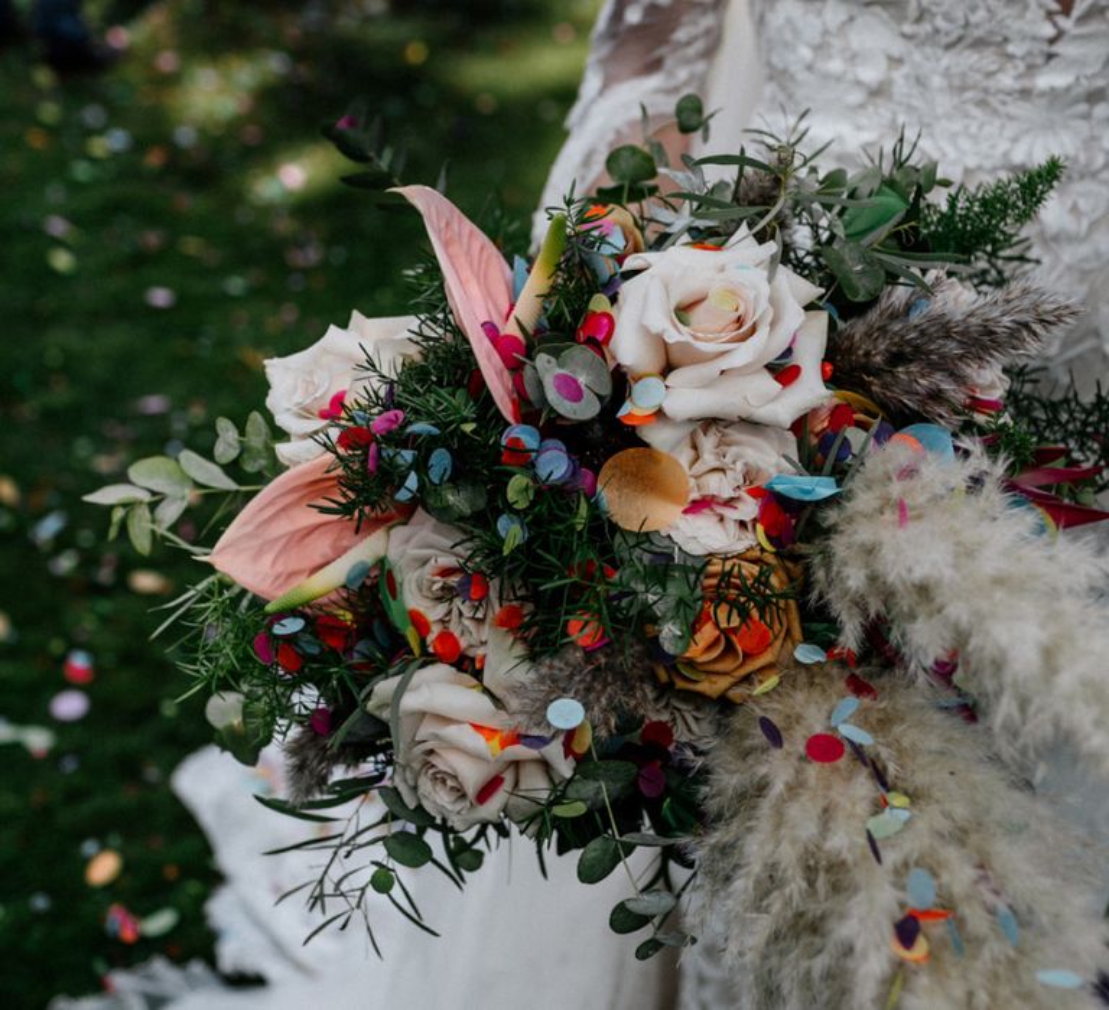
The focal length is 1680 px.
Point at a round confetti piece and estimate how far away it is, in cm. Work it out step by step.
Pixel: (644, 489)
Edges: (598, 475), (688, 502)
Apparent size = √((688 - 598)² + (502 - 475)²) = 94 px
Actual size ≈ 3.8 cm
Distance = focal length · actual size / apparent size = 1680 · 3.8 / 94 = 67.9 cm
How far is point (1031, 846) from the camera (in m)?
0.627
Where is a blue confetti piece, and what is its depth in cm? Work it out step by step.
Pixel: (802, 486)
Edges: (763, 485), (838, 489)
Apparent size = √((838 - 763)² + (489 - 485)²) = 75 px
Actual size ≈ 3.0 cm
Distance = focal length · actual size / apparent size = 1680 · 3.0 / 75 = 67.2 cm
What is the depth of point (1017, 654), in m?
0.610
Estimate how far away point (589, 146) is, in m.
0.982
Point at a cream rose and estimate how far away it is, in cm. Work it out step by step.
Pixel: (722, 334)
Edges: (624, 287), (823, 383)
Apparent size = √((823 - 624)² + (383 - 287)²) = 221 px
Actual size ≈ 8.9 cm
Distance = focal length · actual size / apparent size = 1680 · 8.9 / 221 = 67.7 cm
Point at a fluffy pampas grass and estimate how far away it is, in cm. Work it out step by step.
Pixel: (940, 344)
Edges: (836, 375), (1073, 306)
Apparent size = √((1073 - 836)² + (375 - 306)²) = 247 px
Actual size ≈ 10.2 cm
Distance = focal length · actual size / apparent size = 1680 · 10.2 / 247 = 69.4 cm
